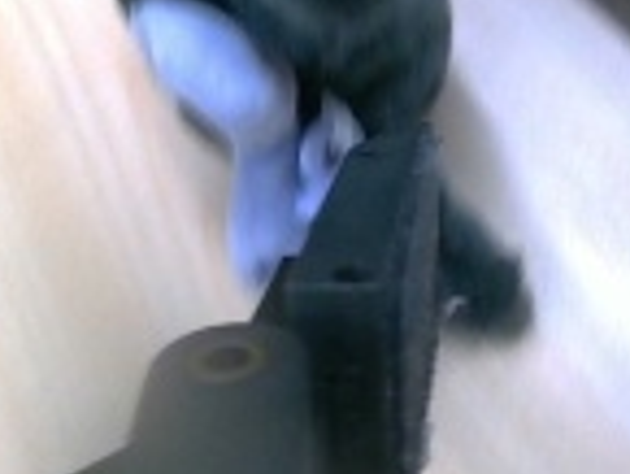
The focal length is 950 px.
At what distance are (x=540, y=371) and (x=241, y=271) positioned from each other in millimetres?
59

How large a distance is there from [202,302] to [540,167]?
0.068m

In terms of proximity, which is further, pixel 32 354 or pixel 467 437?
pixel 32 354

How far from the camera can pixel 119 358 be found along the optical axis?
0.619ft

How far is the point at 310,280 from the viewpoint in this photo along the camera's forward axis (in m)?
0.074

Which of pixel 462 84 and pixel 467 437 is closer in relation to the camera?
pixel 467 437

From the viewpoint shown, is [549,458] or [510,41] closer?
[549,458]

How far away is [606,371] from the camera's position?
6.09 inches

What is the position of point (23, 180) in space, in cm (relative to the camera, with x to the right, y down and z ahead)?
(-5.9, -1.2, 21.2)

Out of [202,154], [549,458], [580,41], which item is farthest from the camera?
[202,154]

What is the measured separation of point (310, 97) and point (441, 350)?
0.050 metres

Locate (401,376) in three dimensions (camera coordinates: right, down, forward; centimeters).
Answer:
(0.7, 1.1, 7.5)

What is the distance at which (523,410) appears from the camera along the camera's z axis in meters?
0.158

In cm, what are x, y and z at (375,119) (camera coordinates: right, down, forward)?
(1.0, -1.9, 15.3)

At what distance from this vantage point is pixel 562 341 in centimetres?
15.9

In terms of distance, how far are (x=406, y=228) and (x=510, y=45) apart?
11.3 centimetres

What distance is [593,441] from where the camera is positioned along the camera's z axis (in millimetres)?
152

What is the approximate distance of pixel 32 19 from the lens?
0.229 metres

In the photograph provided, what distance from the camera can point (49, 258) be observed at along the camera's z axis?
0.202 m

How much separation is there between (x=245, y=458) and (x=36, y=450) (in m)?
0.135

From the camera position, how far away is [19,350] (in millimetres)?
197

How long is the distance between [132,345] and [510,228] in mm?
74

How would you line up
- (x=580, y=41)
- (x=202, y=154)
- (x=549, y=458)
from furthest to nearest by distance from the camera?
(x=202, y=154) → (x=580, y=41) → (x=549, y=458)
